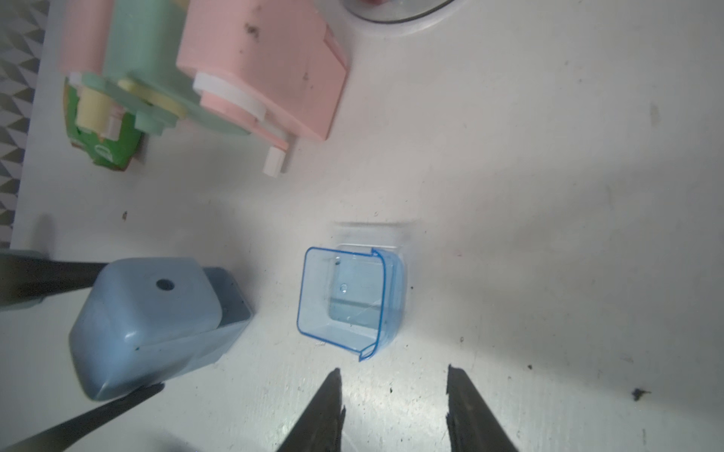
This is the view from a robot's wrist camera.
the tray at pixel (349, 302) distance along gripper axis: 7 centimeters
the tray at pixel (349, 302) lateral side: left
